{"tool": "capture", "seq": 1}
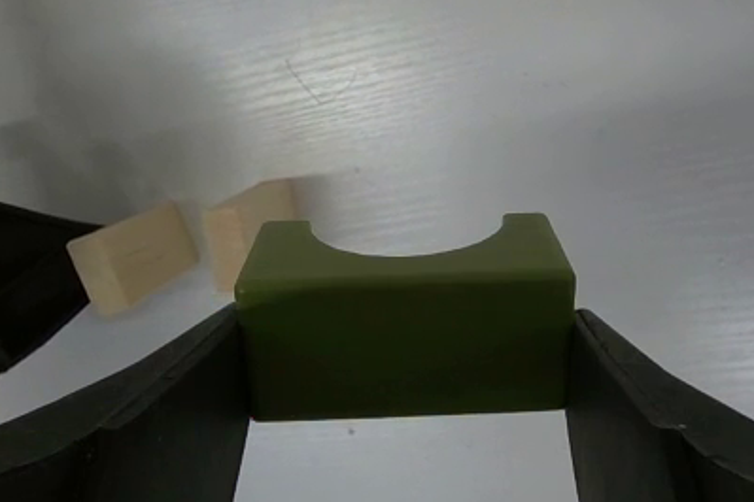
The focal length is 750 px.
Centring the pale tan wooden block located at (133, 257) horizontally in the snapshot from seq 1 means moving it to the right.
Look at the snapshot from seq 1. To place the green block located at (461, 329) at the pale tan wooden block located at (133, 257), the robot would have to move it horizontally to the left in the image.
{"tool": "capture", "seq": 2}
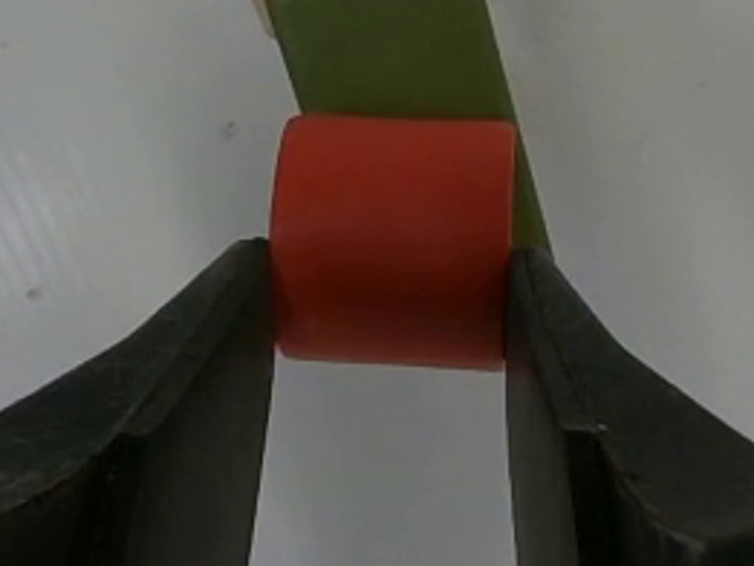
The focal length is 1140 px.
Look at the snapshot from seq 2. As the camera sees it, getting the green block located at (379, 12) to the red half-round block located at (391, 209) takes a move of 2 mm to the right, 27 mm down and 3 mm back.
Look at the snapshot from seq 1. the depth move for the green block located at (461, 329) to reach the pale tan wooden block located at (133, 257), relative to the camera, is farther
